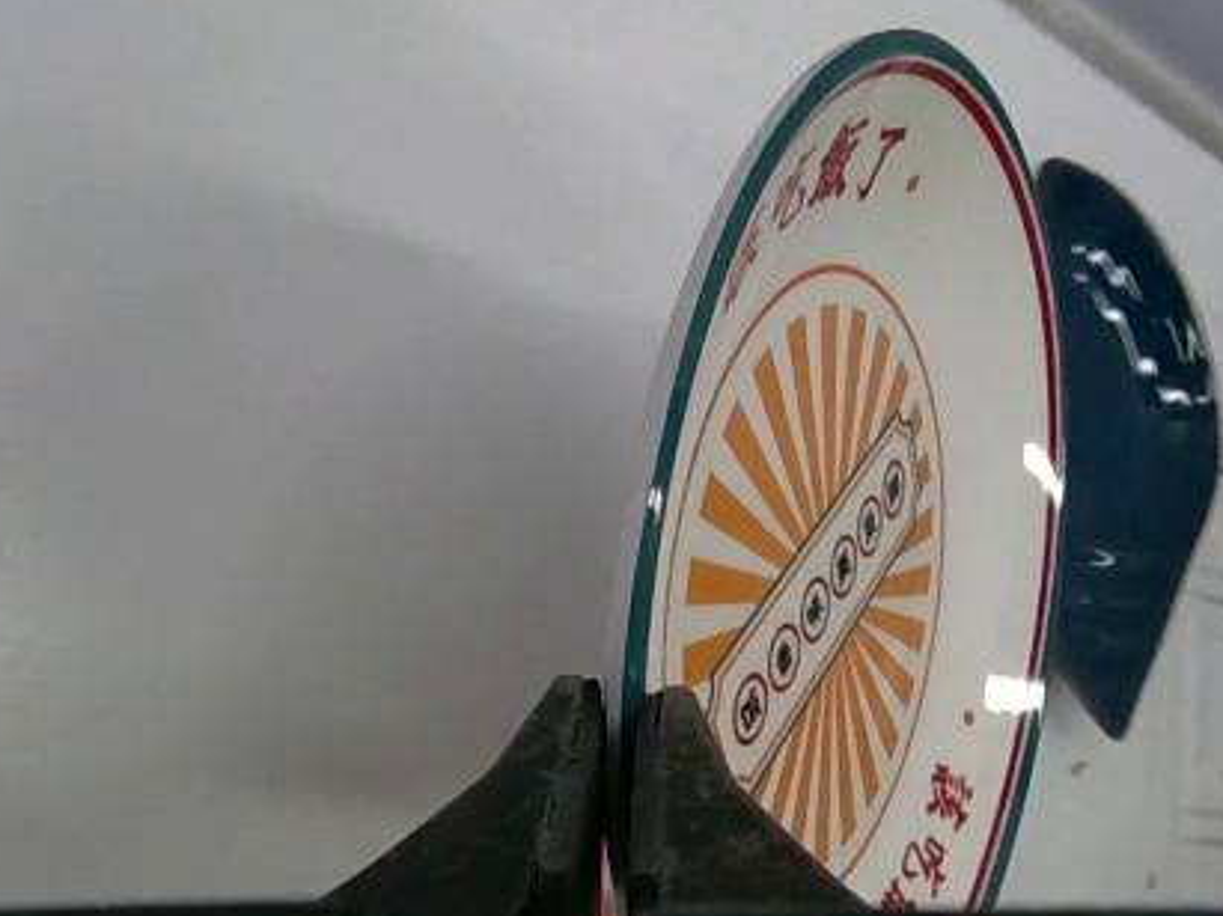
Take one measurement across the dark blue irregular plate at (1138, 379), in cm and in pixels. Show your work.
Actual span ≈ 19.3 cm
Edges: (1124, 195), (1140, 694)
Span in the image = √((1140 - 1124)² + (694 - 195)²) = 499 px
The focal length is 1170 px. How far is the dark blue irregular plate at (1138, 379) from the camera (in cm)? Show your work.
Distance = focal length · actual span / span in the image = 1170 · 19.3 / 499 = 45.3 cm
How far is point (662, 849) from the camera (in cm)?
9.1
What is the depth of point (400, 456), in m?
0.300
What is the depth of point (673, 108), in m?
0.365
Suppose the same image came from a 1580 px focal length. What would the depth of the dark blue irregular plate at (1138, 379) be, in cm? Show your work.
Distance = focal length · actual span / span in the image = 1580 · 19.3 / 499 = 61.1 cm
